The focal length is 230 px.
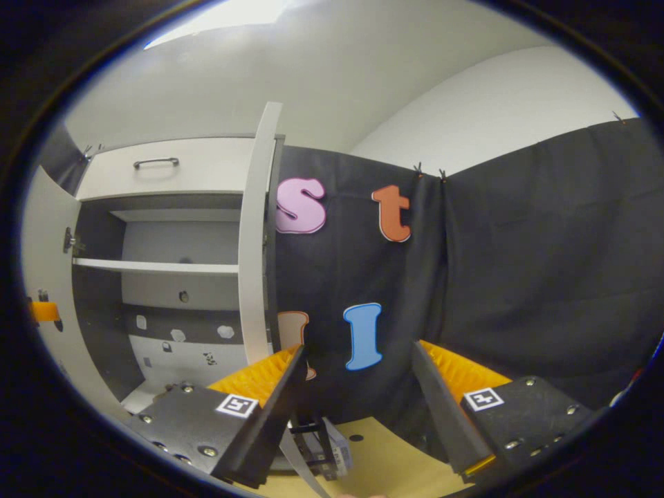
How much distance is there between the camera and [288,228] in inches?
28.82

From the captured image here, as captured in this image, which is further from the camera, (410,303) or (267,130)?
(410,303)

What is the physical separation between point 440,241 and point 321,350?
706 millimetres

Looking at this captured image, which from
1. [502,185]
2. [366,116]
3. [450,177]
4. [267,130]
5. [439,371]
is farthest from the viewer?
[366,116]

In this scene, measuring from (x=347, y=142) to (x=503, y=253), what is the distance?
210.0cm

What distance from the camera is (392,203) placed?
2.849ft

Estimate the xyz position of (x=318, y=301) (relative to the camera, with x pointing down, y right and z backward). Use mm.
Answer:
(203, -48, -732)

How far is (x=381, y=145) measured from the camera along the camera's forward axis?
5.793 ft

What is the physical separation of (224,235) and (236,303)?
0.232 meters

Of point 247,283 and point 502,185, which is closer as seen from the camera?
point 247,283

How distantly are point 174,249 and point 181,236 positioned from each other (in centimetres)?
4.8

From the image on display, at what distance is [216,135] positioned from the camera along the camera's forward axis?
0.372 metres

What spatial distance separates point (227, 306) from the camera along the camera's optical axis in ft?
1.944

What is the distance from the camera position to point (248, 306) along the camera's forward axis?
0.405 feet

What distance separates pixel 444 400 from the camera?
65mm

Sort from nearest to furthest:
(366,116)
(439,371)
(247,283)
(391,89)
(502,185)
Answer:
(439,371), (247,283), (502,185), (391,89), (366,116)

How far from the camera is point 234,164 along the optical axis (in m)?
0.373

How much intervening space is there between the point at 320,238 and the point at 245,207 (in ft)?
2.083

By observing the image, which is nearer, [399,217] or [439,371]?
[439,371]

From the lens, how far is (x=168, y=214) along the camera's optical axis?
0.420 m

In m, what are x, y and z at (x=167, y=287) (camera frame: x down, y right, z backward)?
(0.128, -0.514, -0.539)

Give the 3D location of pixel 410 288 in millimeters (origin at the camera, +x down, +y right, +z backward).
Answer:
(176, 309, -826)

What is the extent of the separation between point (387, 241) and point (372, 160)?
1.403 ft
